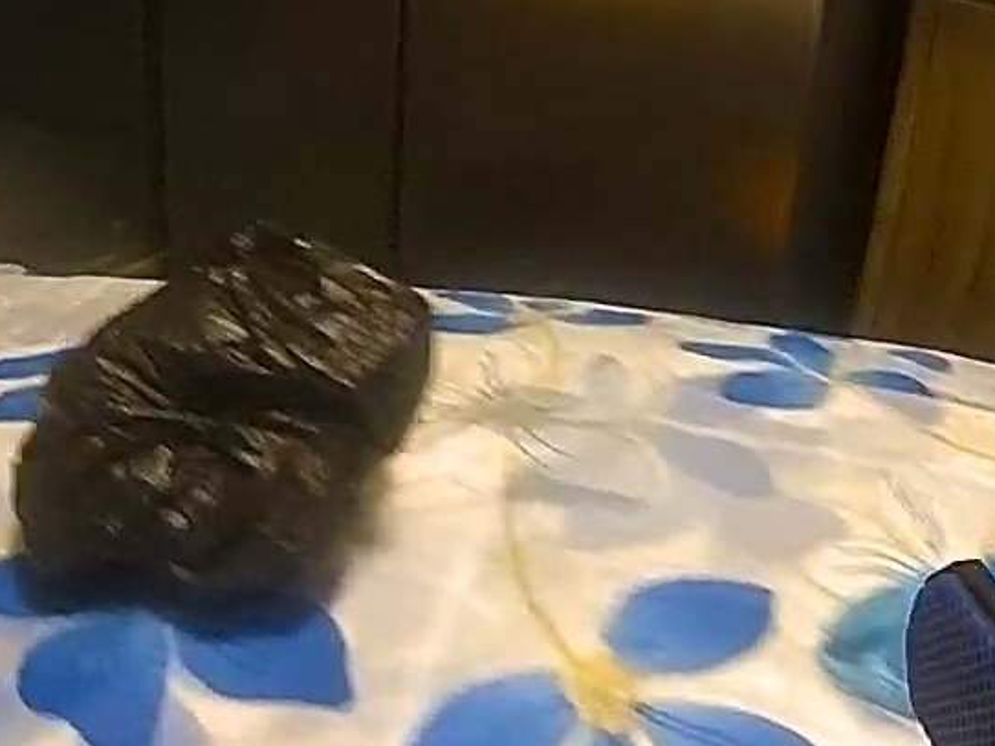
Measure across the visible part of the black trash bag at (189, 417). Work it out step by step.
Physical size ≈ 8.0 cm
Opposite edges: (67, 356), (364, 504)
Apparent size = sqrt((364 - 67)^2 + (504 - 356)^2) = 332 px
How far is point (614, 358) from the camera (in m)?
0.393
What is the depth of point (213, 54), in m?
1.109
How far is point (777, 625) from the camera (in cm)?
26.4
